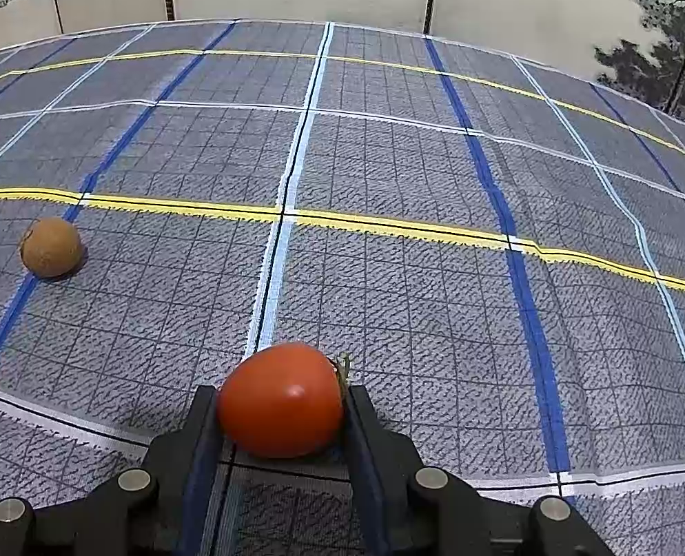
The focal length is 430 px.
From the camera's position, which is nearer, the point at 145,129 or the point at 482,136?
the point at 145,129

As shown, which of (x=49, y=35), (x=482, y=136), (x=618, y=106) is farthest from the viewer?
(x=49, y=35)

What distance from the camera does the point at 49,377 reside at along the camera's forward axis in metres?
0.120

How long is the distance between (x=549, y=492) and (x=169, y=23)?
0.542 meters

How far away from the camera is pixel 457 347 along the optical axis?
14.9cm

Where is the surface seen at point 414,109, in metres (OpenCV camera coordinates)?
(0.052, -0.114, 0.273)

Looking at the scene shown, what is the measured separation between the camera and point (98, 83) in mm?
282

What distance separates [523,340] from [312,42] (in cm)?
33.2

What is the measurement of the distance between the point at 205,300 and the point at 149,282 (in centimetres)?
2.5

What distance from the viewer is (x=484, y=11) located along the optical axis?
62.5 cm

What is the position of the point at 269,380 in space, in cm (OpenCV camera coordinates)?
(-1.8, 2.6, 10.2)

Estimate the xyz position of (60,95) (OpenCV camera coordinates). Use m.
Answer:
(-0.227, -0.156, 0.270)

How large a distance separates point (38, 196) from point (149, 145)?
0.232ft

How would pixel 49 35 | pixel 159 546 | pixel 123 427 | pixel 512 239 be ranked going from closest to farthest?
1. pixel 159 546
2. pixel 123 427
3. pixel 512 239
4. pixel 49 35

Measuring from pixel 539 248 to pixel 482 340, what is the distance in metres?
0.069

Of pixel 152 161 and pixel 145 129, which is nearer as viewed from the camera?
pixel 152 161

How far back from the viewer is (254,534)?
100 mm

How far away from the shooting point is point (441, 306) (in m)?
0.161

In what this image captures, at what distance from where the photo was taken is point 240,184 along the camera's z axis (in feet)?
0.648

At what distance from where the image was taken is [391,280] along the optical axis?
167 millimetres

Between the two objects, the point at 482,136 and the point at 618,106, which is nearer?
the point at 482,136

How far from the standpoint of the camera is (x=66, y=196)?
0.182 meters

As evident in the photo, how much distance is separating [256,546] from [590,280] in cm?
18.0
